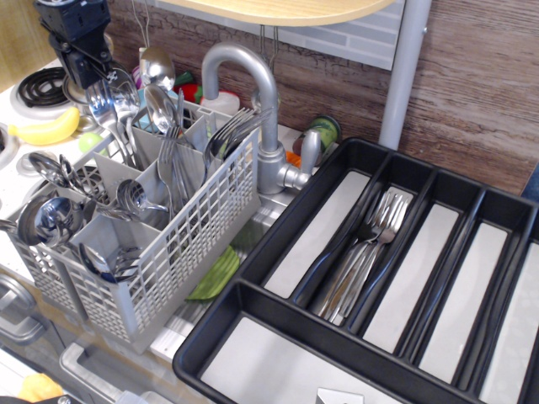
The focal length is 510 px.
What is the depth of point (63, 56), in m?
0.493
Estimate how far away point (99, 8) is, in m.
0.458
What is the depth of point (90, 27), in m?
0.464
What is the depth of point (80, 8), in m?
0.442
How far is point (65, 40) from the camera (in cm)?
46.1
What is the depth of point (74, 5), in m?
0.434
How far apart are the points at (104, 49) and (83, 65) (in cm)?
3.3
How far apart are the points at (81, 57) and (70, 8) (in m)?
0.048
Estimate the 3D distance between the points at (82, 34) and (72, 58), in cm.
2.5
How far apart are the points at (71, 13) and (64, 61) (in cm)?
7.2
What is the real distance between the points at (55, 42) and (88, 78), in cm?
4.4
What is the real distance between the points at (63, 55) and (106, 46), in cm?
6.1
